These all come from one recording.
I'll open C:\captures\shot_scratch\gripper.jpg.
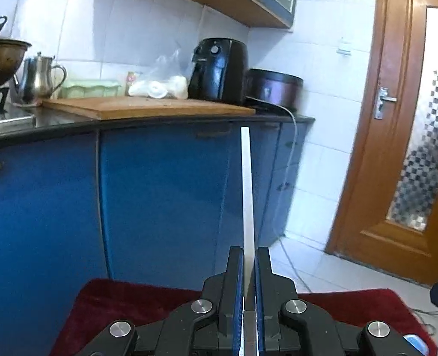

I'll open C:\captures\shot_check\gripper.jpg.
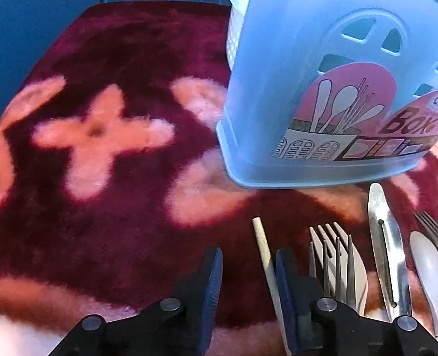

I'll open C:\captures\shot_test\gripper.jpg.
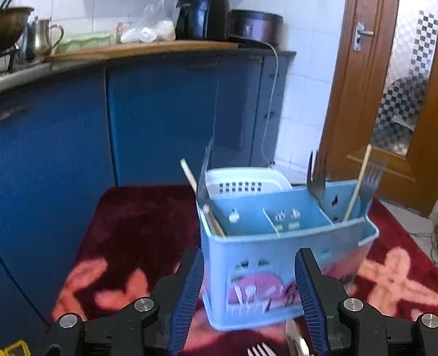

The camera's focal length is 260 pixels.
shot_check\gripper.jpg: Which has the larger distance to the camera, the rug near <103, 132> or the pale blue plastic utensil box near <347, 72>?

The farther one is the rug.

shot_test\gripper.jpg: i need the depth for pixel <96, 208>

Pixel <96, 208> sits about 43.9 cm away.

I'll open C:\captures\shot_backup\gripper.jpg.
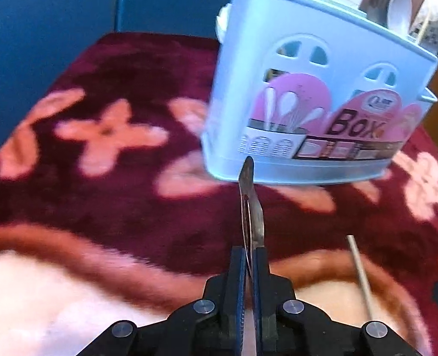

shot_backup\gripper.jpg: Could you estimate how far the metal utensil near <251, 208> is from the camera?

Looks like 13.7 cm.

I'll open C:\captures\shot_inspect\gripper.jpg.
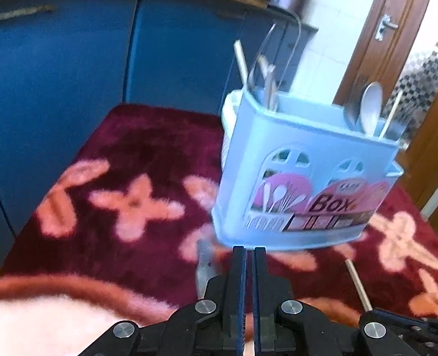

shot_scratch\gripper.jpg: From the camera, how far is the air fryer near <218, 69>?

About 99.5 cm.

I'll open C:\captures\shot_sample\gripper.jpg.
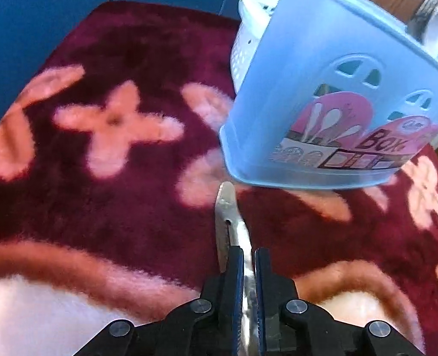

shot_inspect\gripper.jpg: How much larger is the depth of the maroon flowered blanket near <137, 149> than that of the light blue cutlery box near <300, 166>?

Just about 14.9 cm.

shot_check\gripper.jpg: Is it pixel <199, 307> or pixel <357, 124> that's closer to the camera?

Pixel <199, 307>, I think.

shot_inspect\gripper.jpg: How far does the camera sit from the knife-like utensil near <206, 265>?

The depth is 22.2 cm.

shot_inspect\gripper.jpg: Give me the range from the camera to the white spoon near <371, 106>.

It's roughly 23.8 cm from the lens.

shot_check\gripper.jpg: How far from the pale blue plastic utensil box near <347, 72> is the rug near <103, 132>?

The distance is about 14.9 cm.

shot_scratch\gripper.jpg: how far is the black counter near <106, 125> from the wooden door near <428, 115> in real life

~142.8 cm

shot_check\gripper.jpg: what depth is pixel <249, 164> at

Around 14.8 cm.

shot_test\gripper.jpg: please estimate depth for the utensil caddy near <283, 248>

I'd say 20.4 cm.

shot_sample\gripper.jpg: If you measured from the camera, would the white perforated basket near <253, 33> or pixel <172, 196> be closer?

Pixel <172, 196> is closer to the camera.

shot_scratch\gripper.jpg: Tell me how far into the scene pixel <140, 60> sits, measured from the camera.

The camera is 102.7 cm from pixel <140, 60>.

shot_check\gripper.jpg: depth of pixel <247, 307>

Approximately 11.2 cm.

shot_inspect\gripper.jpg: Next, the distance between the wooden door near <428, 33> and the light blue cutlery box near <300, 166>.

Looks like 153.1 cm.

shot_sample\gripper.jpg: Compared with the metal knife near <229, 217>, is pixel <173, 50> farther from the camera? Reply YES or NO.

YES

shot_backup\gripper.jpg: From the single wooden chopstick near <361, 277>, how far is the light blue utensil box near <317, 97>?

It's about 12.2 cm.

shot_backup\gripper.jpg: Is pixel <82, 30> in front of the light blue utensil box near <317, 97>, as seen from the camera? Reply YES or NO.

NO

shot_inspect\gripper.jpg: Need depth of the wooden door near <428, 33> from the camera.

Close to 95.0 cm.

